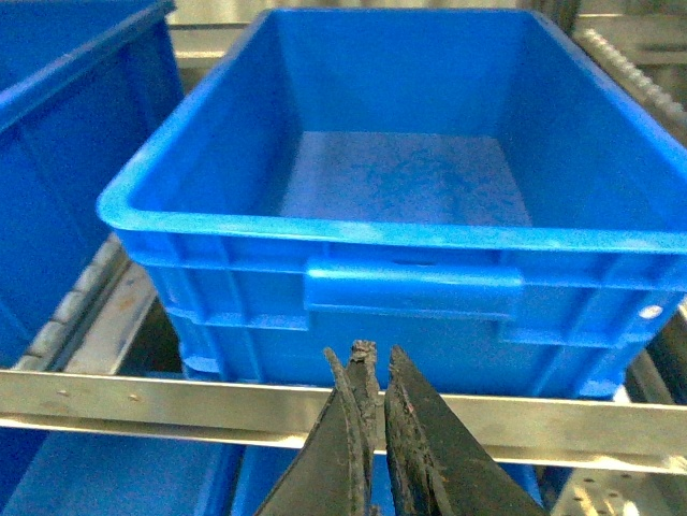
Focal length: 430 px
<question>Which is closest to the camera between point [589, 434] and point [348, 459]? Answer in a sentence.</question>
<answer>The closer one is point [348, 459].</answer>
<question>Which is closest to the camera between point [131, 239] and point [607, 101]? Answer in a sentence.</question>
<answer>The closer one is point [131, 239].</answer>
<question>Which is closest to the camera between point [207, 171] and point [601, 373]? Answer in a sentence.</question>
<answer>The closer one is point [601, 373].</answer>
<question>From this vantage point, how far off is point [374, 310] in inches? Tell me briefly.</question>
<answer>About 9 inches.</answer>
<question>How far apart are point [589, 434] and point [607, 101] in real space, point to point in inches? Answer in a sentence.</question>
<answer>It comes to 10 inches.</answer>
